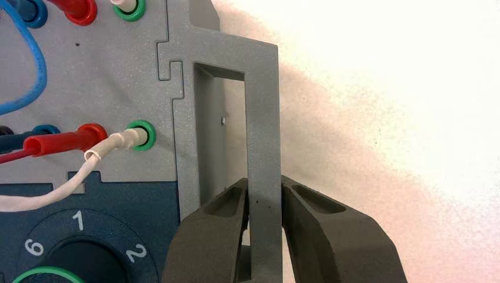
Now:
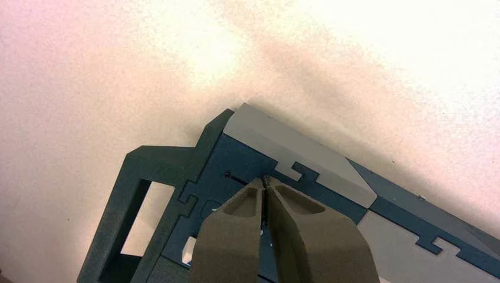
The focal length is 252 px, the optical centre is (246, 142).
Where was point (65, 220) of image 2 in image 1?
out of view
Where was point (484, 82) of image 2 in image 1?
[350, 60]
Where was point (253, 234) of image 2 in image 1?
on the gripper
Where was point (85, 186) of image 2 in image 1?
out of view
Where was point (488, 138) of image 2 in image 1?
[375, 119]
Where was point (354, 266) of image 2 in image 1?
on the gripper
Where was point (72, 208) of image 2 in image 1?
out of view
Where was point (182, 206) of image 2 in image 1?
moved
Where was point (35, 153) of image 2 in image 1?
out of view
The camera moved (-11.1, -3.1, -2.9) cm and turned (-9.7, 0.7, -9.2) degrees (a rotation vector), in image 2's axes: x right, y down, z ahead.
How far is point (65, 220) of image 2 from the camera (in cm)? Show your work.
In image 1: out of view, so can't triangulate
Depth ≈ 28.5 cm
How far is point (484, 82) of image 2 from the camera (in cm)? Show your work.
In image 1: (350, 60)
Lens distortion: small
With the camera's turn undone = (350, 60) rotated by (9.7, -0.7, 9.2) degrees = (369, 30)
Shift in x = 369 - 484 = -115 px
Pixels from centre = 369 - 246 = 123 px
Depth = (focal length × move right - pixels from centre × move ahead) / shift = (252 × (-11.1) - 123 × (-2.9)) / (-115) = (-2797.2 - (-356.7)) / (-115) = -2440.5 / (-115) = 21.2 cm
